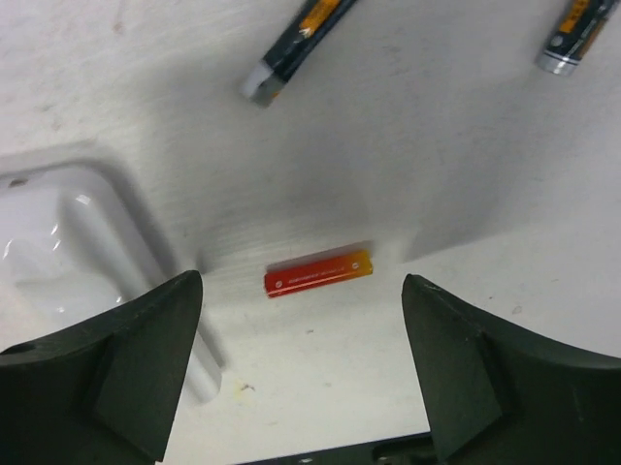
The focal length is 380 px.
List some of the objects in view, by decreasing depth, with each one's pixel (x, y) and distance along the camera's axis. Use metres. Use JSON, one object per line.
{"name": "red orange eraser", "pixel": [341, 268], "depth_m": 0.147}
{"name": "white plastic object", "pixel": [72, 251], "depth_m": 0.116}
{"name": "white plastic object", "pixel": [261, 72], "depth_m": 0.097}

